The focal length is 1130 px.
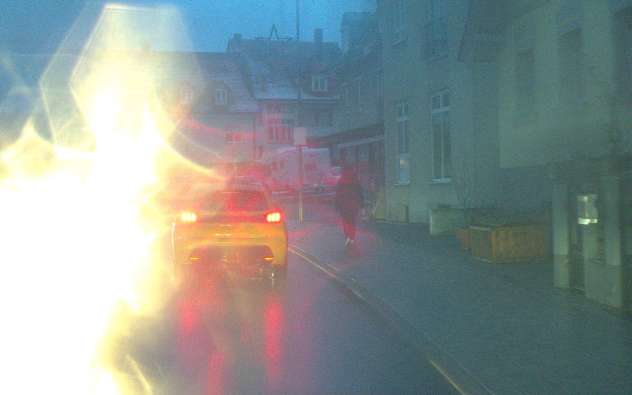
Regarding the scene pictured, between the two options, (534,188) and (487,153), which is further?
(487,153)

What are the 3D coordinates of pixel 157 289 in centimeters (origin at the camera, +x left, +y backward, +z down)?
(216, -1551, 131)

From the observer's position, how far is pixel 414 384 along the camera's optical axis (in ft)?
27.3

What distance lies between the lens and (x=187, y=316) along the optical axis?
15.8 metres

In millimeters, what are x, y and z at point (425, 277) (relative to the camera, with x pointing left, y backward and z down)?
(-1611, -16264, 1200)

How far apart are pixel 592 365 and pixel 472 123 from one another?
66.1ft

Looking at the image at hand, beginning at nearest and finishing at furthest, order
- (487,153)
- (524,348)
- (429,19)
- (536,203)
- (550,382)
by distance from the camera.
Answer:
(550,382)
(524,348)
(536,203)
(487,153)
(429,19)

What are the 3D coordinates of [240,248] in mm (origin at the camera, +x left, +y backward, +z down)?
(1032, -15839, 765)

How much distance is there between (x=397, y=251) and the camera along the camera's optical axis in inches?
860

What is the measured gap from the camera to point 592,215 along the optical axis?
12.2 metres

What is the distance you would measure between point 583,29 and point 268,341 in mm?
6900

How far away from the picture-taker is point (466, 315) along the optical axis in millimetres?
11930

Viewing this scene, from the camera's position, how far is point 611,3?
16.3 m

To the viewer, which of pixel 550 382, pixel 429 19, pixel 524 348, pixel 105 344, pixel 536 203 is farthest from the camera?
pixel 429 19

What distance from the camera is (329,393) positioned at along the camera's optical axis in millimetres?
7846

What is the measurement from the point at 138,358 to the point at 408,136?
2554cm

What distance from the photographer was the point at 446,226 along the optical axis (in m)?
25.8

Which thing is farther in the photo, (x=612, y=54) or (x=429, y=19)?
(x=429, y=19)

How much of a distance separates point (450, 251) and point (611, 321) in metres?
9.41

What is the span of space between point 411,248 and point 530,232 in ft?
15.4

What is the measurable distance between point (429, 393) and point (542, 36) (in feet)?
41.0

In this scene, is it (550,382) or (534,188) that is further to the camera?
(534,188)

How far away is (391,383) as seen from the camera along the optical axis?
847cm
